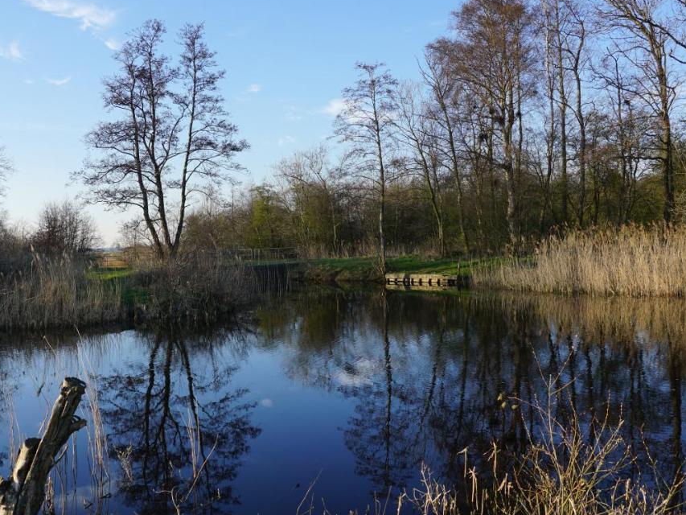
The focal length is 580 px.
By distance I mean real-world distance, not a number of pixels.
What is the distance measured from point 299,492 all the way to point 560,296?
40.1ft

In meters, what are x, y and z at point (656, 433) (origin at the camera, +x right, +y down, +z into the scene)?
(2.67, 1.50, 5.13)

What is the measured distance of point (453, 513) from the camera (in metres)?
3.68

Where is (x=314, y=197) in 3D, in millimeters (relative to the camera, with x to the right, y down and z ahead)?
(-1466, -3095, 29952)

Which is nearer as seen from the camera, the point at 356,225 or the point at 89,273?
the point at 89,273

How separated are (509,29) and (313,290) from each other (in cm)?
1111

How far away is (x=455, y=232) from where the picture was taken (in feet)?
84.4

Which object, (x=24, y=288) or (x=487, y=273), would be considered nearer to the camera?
(x=24, y=288)

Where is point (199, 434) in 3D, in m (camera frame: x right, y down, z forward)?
(-1.36, 1.68, 5.55)

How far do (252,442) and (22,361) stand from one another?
5.46 metres

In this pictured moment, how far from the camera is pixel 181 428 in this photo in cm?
596

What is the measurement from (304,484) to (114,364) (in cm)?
553

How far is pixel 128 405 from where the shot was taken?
22.3ft

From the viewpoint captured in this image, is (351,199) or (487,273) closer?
(487,273)

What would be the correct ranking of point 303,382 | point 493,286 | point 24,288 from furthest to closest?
point 493,286, point 24,288, point 303,382

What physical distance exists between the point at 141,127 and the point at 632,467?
1900 centimetres

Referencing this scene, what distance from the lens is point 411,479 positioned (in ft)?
14.6

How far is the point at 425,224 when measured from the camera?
90.9 ft

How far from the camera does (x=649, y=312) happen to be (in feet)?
38.3

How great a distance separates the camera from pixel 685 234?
14.1 m

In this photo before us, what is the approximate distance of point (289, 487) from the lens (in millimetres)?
4489

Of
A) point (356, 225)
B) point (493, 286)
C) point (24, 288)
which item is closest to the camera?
point (24, 288)

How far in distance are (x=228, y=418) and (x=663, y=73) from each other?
1644 cm
